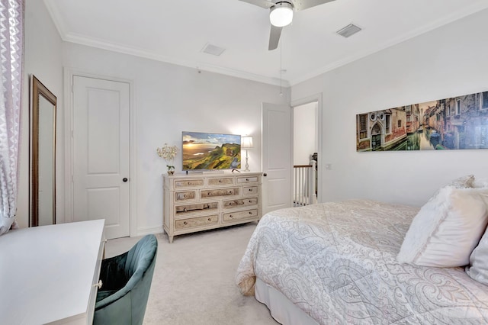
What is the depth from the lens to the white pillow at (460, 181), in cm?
180.9
